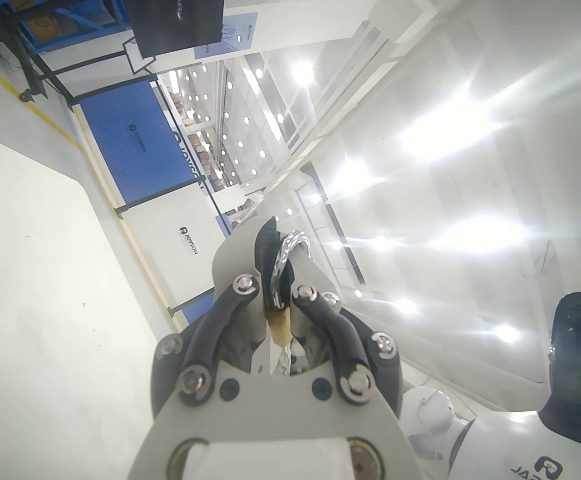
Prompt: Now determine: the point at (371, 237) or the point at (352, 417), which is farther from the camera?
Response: the point at (371, 237)

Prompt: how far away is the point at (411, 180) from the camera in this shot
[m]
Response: roughly 4.86 metres

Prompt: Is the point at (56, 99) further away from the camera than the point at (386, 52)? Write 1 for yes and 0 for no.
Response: 0

